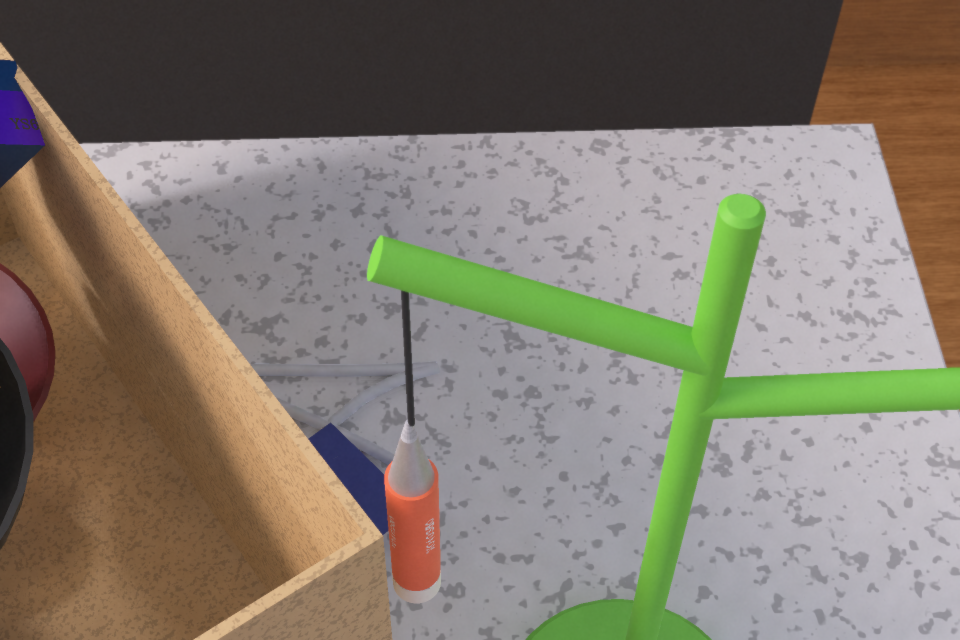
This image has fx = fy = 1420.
Input: How far does the marker at [413, 520] lie from the point of view of this shot?
Output: 19.8 inches
Input: Pixel [130, 574] to the marker at [413, 520], how far?
Output: 10.2 inches
Input: Does pixel [322, 522] or pixel [581, 632] sit farther from the camera?
Output: Pixel [581, 632]
